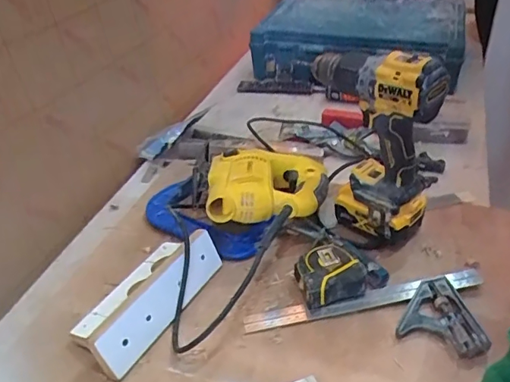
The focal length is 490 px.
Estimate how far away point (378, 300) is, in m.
0.608
